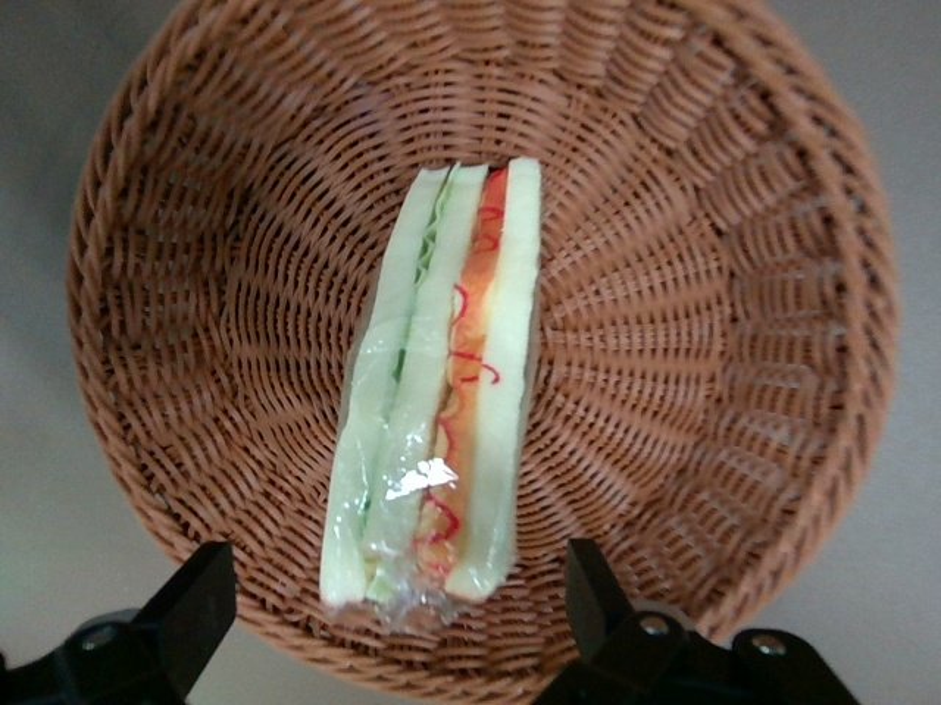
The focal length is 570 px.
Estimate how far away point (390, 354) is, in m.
0.17
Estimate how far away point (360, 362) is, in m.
0.17
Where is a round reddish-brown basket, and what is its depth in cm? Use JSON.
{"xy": [716, 293], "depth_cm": 23.2}
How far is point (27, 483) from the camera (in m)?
0.30
